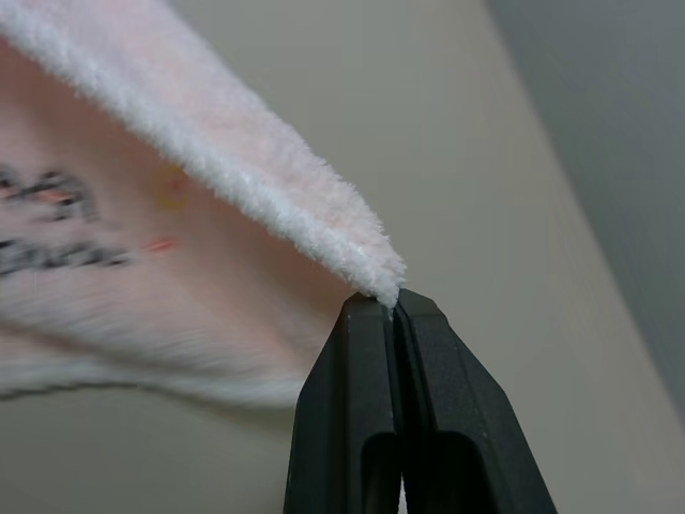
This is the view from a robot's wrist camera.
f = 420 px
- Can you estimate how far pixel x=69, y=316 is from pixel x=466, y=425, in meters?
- 0.100 m
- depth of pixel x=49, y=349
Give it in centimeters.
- 10.9 cm
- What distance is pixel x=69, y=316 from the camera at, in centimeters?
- 10.8 cm
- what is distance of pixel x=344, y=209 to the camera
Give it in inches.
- 4.0 in
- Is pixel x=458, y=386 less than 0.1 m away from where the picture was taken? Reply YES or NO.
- YES
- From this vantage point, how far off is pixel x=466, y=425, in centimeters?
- 6.0 cm
